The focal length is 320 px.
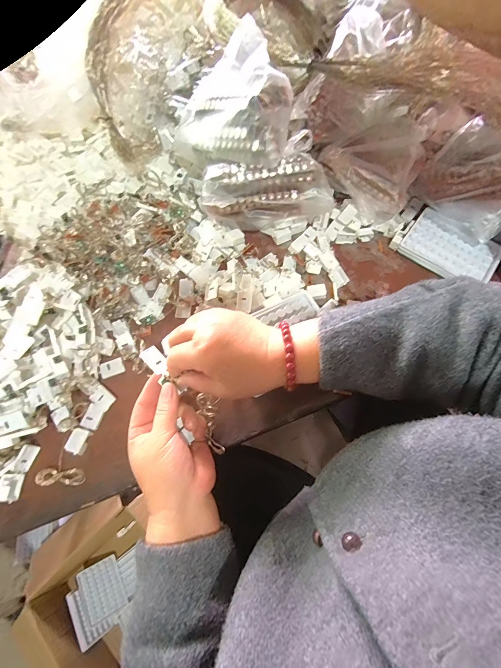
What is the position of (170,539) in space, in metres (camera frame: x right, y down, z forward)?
(-0.067, 0.173, 0.263)

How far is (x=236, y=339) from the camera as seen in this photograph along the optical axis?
10.47 inches

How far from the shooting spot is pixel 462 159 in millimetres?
430

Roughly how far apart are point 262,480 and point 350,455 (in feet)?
1.092

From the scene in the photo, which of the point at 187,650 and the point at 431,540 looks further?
the point at 187,650

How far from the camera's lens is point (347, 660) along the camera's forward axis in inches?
7.01

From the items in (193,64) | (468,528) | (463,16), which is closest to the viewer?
(468,528)

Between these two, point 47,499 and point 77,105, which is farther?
point 77,105

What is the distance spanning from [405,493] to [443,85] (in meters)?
0.427

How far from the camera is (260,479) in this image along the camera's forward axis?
0.559 m

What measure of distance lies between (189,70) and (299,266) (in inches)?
12.05

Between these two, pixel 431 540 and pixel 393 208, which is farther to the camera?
pixel 393 208

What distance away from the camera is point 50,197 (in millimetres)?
467

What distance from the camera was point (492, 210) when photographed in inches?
17.11

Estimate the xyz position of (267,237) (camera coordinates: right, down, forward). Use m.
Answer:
(0.027, -0.147, 0.491)

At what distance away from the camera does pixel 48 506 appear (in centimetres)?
33.4

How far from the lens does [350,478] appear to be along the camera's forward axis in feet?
0.870

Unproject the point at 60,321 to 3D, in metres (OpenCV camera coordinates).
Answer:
(-0.226, -0.014, 0.386)

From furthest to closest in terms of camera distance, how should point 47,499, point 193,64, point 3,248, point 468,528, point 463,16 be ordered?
point 193,64 → point 3,248 → point 47,499 → point 463,16 → point 468,528

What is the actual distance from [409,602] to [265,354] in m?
0.177

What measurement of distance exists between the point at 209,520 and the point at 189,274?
0.298 m

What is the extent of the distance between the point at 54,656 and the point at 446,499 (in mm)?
981

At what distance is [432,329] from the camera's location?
251mm
